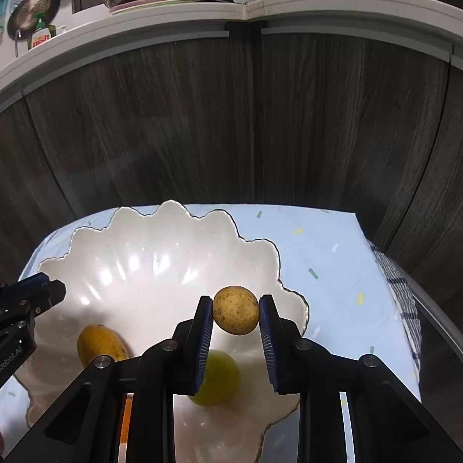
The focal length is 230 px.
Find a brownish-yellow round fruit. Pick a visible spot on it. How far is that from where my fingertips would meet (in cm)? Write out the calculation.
Where the fingertips would meet: pixel (236, 303), depth ≈ 12.9 cm
Brownish-yellow round fruit: pixel (236, 315), depth ≈ 10.7 cm
Forward = object depth − fingertip depth = 10.7 − 12.9 = -2.2 cm
Right of the fingertips ≈ 0.0 cm
Down from the fingertips ≈ 0.0 cm
Straight-line distance = √(forward² + right² + down²) = √((-2.2)² + 0.0² + 0.0²) = 2.2 cm
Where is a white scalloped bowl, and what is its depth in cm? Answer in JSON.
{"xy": [158, 225], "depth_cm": 24.5}
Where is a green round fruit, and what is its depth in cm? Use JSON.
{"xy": [221, 379], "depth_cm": 13.9}
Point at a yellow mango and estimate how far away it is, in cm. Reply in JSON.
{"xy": [102, 344], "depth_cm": 16.2}
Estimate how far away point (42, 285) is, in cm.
12.6
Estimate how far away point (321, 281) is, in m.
0.238
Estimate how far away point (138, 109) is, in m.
0.332
